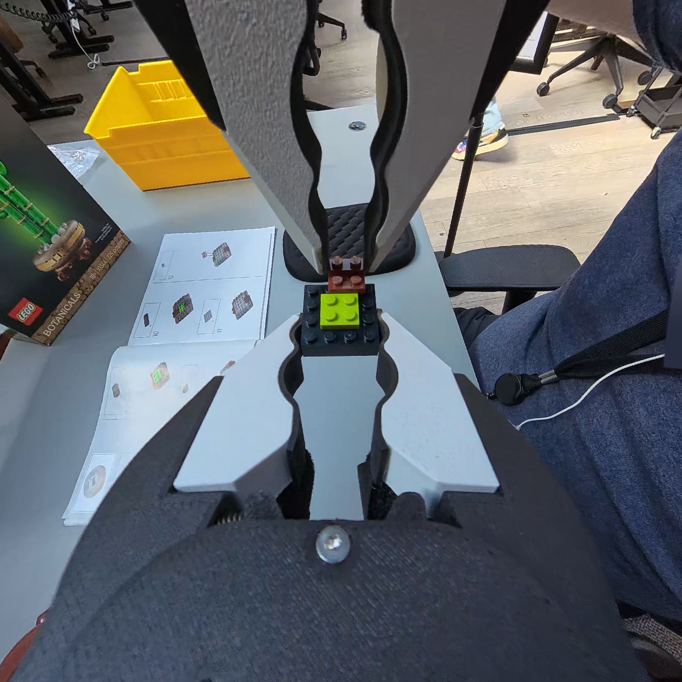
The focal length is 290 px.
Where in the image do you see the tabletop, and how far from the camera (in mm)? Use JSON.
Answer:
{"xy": [34, 400], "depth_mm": 343}

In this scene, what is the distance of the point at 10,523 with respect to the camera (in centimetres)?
28.4

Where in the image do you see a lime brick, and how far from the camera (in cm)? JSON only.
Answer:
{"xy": [340, 310], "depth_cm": 12.2}

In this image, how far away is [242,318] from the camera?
0.38m

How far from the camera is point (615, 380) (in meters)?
0.22

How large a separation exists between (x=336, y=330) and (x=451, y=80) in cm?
8.3

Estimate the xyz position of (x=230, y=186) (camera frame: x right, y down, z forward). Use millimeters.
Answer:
(-192, -269, 506)

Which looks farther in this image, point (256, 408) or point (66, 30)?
point (66, 30)

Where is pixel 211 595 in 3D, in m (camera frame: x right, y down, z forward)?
(-0.020, 0.039, 0.044)

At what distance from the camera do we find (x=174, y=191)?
51.0 cm

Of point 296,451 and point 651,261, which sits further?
point 651,261

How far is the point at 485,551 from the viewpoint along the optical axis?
4.9cm

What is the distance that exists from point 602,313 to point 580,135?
2.21 m

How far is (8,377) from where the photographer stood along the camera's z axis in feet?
1.18

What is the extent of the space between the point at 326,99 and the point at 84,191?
2.36 meters

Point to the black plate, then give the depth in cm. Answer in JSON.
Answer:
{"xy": [340, 334], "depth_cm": 12.0}

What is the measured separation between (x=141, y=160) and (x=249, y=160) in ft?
1.76

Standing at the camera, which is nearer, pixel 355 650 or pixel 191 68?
pixel 355 650

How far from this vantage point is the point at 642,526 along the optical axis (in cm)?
20.2

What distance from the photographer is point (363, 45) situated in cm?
248.8
